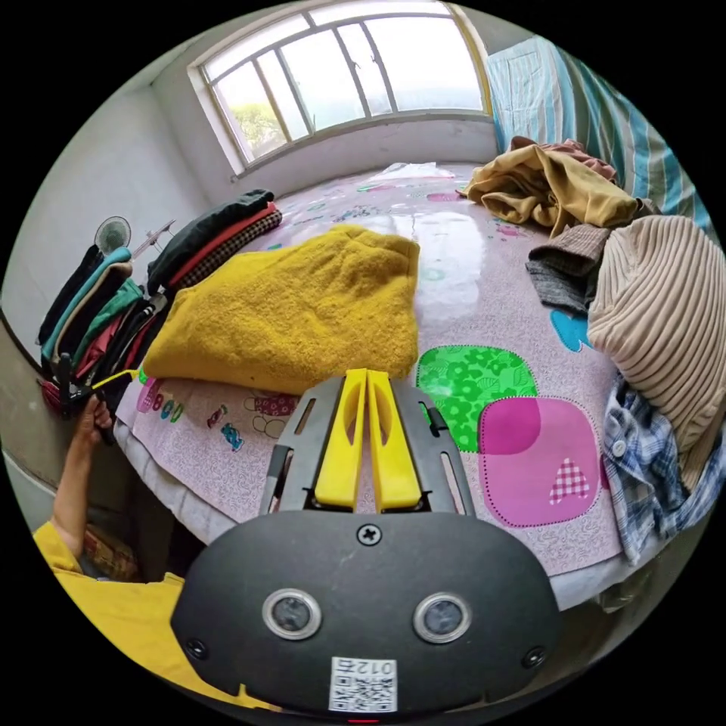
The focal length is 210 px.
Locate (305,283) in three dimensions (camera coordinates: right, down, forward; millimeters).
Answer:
(-72, -108, 249)

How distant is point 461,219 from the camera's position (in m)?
0.42

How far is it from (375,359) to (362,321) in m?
0.05

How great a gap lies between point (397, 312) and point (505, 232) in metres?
0.40

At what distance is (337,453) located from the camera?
71 millimetres

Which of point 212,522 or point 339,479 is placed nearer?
point 339,479

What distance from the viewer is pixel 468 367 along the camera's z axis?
21.2 cm

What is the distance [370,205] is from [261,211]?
45.6 centimetres

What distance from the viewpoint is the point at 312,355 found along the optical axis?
212mm

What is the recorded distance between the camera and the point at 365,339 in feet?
0.70

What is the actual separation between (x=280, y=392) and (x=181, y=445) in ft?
0.62

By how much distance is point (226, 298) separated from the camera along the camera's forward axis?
24.3cm

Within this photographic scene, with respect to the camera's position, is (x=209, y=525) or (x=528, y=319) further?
(x=528, y=319)

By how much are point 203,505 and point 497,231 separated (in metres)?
0.71

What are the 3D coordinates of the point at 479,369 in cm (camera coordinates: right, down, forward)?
(12.5, 0.0, 20.8)

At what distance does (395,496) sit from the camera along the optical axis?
58mm

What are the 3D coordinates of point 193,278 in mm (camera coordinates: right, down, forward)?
(-629, -340, 600)

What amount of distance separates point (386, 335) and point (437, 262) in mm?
219

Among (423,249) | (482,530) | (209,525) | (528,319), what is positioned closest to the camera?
(482,530)

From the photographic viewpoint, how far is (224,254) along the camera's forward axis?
0.65m

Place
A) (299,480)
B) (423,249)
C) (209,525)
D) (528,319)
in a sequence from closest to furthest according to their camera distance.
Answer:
(299,480) < (209,525) < (528,319) < (423,249)

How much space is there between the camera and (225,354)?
0.715 ft

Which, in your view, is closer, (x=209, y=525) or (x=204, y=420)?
(x=209, y=525)
